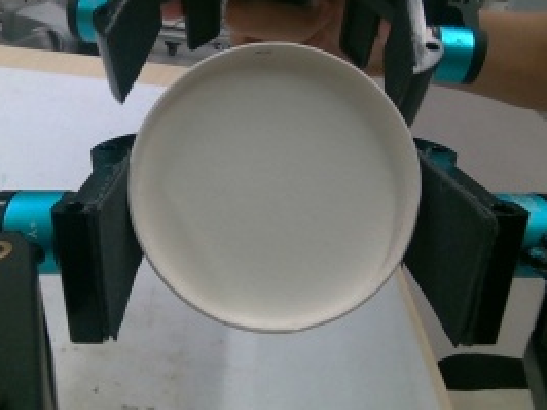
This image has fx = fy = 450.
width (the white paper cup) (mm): 55
